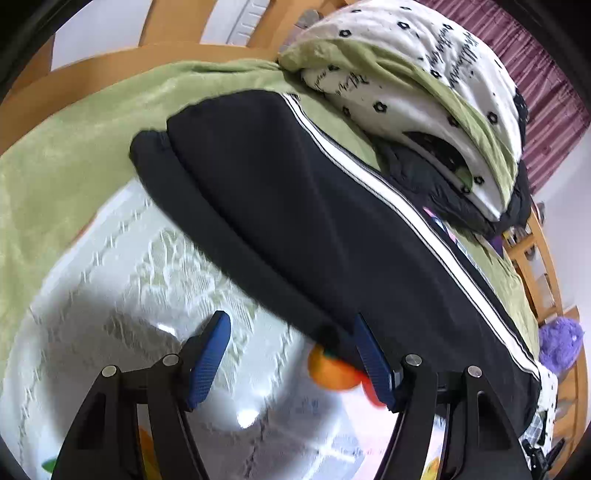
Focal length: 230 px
Compute the depth of the surface at column 245, row 353 in camera coordinates. In centimetres, please. Just the number.

11.1

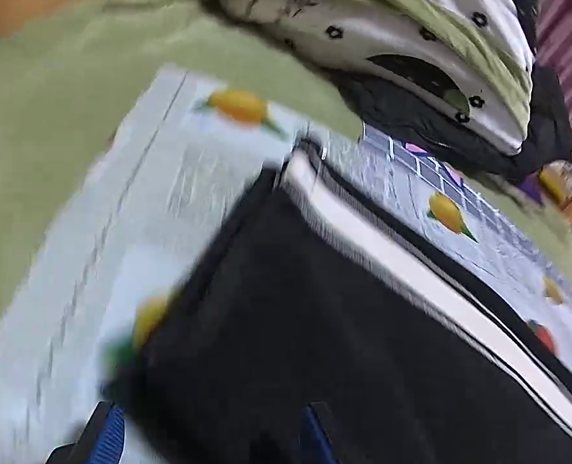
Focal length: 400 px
Compute the depth of the surface at column 542, row 355 in camera coordinates. In centimetres, please. Just the number.

29.5

